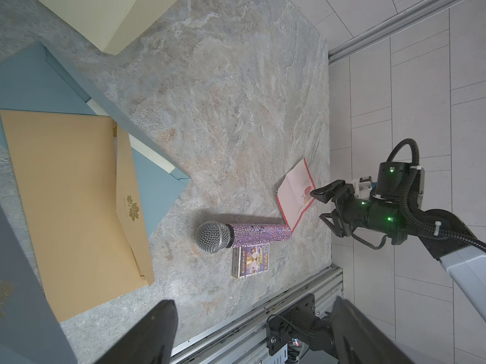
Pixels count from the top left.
How far does the camera sit from the paper at pixel (x=60, y=146)?
A. 16 inches
B. 30 inches
C. 9 inches
Answer:
C. 9 inches
teleop check: sideways distance from claw to the paper at pixel (x=60, y=146)?
A. right by 9 inches
B. left by 9 inches
Answer:
B. left by 9 inches
Camera frame question: should the TCP go up or down to point at the paper at pixel (x=60, y=146)?
A. down
B. up
Answer:
B. up
